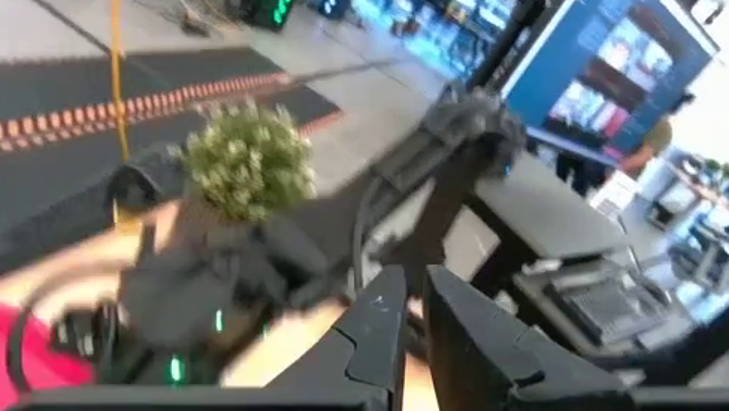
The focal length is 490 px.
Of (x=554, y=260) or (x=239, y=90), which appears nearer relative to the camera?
(x=554, y=260)

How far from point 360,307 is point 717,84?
5.762 meters

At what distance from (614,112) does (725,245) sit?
14.053 feet

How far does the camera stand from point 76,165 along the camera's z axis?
1998 millimetres

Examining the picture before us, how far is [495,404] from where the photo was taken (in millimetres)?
63

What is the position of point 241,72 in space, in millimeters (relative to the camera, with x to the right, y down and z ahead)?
(-957, -1032, 3772)

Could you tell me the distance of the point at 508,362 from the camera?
6.4 centimetres

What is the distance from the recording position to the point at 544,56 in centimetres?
98.6

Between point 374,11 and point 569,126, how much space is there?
202.75 inches

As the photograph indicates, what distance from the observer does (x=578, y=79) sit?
3.609 ft

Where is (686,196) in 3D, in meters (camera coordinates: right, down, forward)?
(3.306, -0.091, 4.889)

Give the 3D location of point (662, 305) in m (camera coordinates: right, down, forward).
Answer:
(0.772, 0.259, 1.231)

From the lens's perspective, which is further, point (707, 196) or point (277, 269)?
point (707, 196)

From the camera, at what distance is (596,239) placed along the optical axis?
1.238m

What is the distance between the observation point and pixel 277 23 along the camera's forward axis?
4881 mm

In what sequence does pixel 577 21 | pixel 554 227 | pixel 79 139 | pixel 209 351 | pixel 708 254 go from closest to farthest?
pixel 209 351 < pixel 577 21 < pixel 554 227 < pixel 79 139 < pixel 708 254

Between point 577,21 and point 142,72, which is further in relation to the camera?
point 142,72

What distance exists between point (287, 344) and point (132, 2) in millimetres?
4006

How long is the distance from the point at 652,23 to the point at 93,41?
305.4 cm

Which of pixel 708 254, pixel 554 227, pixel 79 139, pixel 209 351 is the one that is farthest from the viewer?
pixel 708 254

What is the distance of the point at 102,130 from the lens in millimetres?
2275

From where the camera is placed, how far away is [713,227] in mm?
4768

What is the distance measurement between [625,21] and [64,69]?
8.664ft
